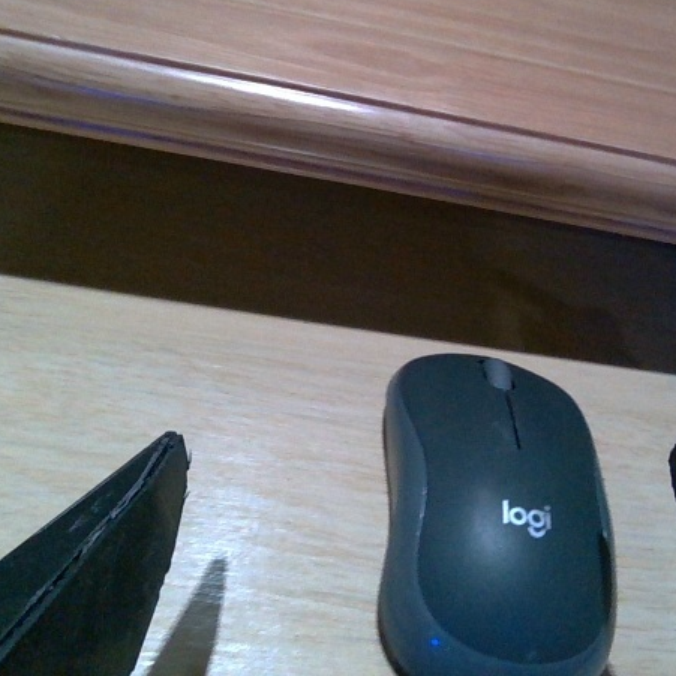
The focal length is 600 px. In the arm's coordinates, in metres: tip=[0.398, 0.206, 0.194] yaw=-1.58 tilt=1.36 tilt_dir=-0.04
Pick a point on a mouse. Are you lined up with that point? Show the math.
Mouse: at (499, 519)
Spot straight below the gripper: (377, 582)
Gap right in the picture ≈ 0.024 m
Gap up in the picture ≈ 0.007 m
Picture right, in the arm's axes = (cos(yaw), sin(yaw)) = (cos(-1.58), sin(-1.58)) = (-0.009, -1.000)
Picture up, in the arm's axes = (-sin(yaw), cos(yaw)) = (1.000, -0.009)
Move = gap right · picture right + gap up · picture up = 0.024 · (-0.009, -1.000) + 0.007 · (1.000, -0.009) = (0.007, -0.024) m
New position = tip + move = (0.398, 0.206) + (0.007, -0.024) = (0.405, 0.182) m
Length of the move = √(0.007² + (-0.024)²) = 0.025 m
Lined up (within 0.02 m)? 0.025 ≥ 0.02, so no
